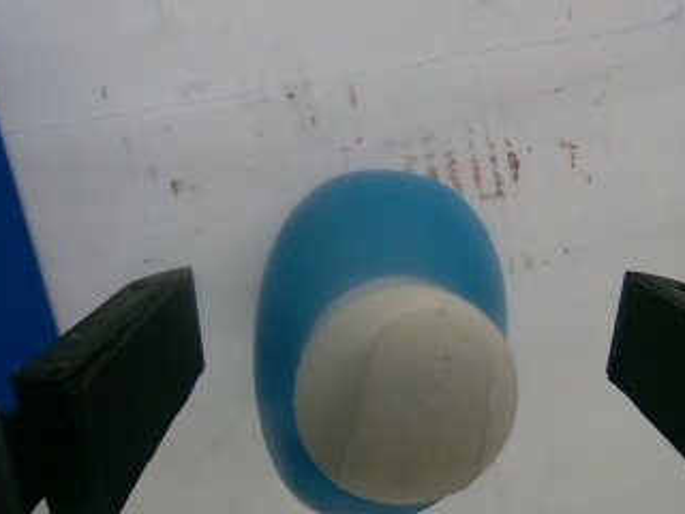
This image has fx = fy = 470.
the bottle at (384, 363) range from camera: 5.5 cm
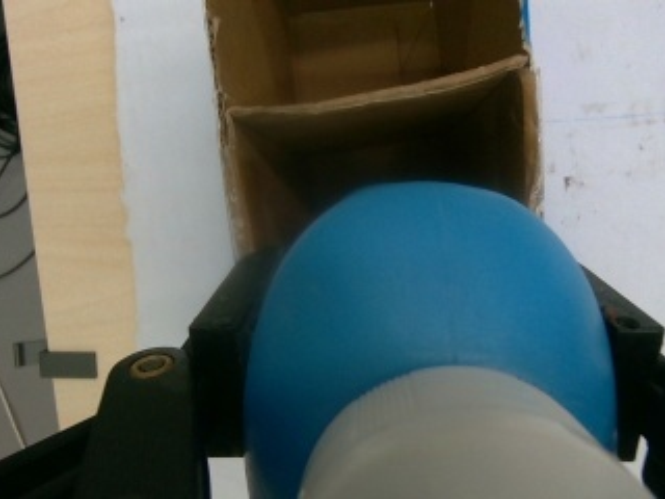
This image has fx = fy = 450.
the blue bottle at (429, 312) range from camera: 6.7 cm
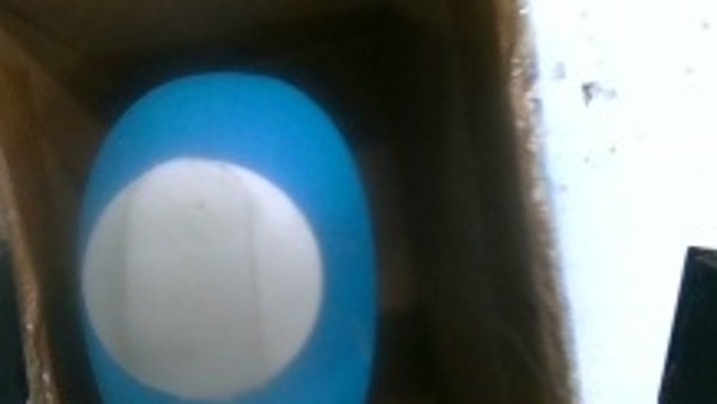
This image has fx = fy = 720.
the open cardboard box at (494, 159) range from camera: 14.3 cm
